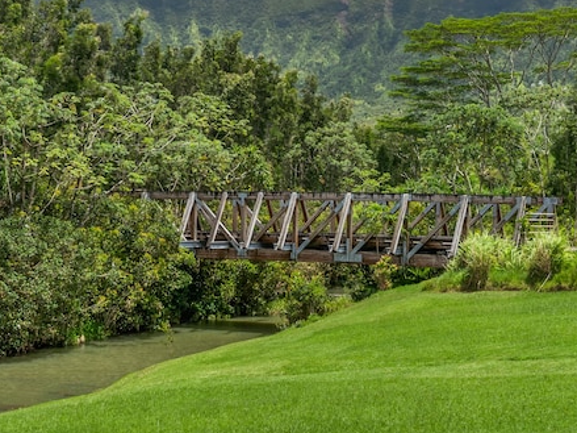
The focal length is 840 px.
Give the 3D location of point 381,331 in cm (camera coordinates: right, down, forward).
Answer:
(161, 197, 1458)

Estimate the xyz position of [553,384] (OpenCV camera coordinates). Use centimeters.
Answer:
(277, 176, 883)

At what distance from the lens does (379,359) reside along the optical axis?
11.9m

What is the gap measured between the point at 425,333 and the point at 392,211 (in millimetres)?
13113

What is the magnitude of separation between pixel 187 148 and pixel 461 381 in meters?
23.1

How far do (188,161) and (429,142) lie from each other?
11.8 metres

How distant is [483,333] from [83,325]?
603 inches

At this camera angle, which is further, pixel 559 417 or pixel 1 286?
pixel 1 286

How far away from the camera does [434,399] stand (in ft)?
29.0

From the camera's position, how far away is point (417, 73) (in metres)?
55.1

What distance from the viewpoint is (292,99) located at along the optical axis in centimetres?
5249

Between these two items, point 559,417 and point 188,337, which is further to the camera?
point 188,337

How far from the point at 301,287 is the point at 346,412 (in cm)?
1593

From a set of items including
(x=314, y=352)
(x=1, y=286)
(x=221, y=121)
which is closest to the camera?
(x=314, y=352)

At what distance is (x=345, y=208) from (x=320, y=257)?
1.84 meters

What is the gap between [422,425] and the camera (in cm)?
802

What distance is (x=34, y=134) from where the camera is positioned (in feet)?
81.5

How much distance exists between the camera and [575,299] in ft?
49.4

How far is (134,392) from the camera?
451 inches

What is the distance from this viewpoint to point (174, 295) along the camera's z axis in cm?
3009

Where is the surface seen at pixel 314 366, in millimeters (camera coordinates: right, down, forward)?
(376, 2144, 12104)

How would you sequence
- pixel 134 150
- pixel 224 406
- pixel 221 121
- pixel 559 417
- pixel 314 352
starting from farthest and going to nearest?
pixel 221 121, pixel 134 150, pixel 314 352, pixel 224 406, pixel 559 417

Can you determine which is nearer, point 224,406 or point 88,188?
point 224,406
